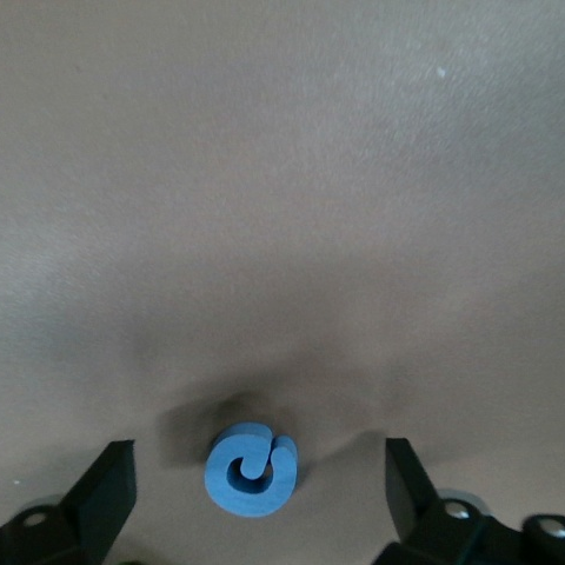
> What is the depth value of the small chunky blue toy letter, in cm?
about 15.6 cm
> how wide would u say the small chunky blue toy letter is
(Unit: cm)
about 3.0 cm
